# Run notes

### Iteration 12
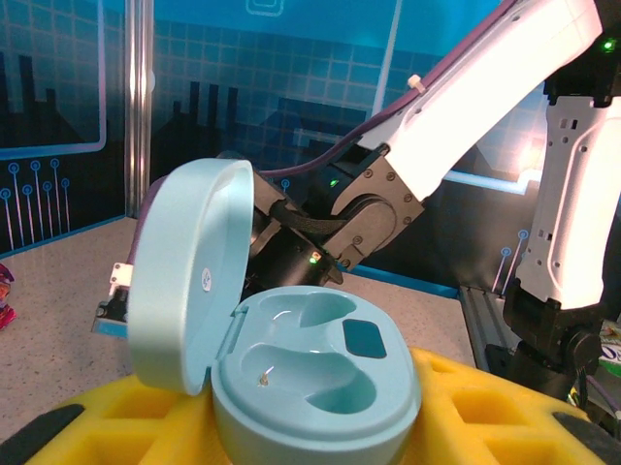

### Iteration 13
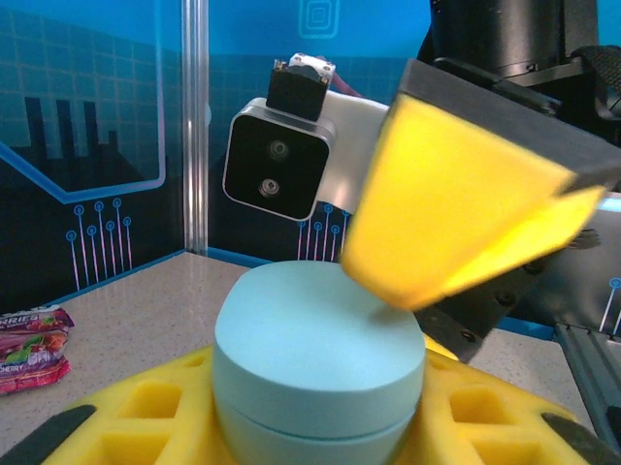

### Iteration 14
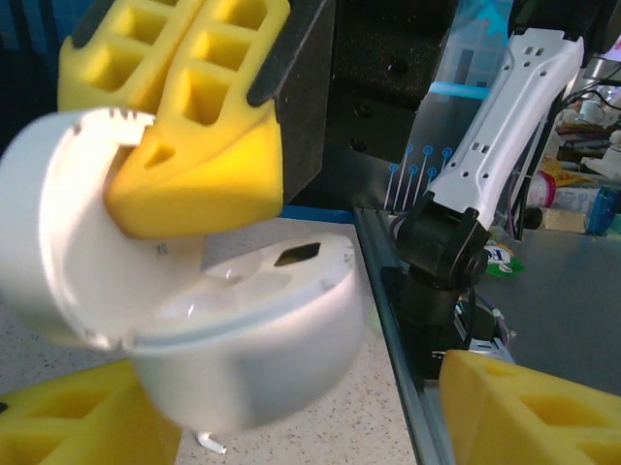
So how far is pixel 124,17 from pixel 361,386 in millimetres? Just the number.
353

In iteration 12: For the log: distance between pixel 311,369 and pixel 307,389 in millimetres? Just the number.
4

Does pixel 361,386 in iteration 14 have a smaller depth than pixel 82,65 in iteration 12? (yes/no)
yes

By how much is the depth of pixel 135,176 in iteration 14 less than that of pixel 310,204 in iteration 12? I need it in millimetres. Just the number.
235

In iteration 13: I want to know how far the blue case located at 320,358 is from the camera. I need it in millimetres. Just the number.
58

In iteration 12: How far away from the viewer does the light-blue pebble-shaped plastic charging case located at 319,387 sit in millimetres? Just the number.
71

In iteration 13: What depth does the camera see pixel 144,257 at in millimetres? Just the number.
760

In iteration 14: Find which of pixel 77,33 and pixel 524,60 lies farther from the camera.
pixel 524,60

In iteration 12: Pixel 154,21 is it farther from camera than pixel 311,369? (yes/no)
yes

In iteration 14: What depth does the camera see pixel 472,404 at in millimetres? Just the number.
73

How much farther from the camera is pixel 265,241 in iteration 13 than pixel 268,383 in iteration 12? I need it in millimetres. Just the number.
751

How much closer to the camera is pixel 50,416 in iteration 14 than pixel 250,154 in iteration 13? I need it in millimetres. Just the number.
92

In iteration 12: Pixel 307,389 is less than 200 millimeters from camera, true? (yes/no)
yes

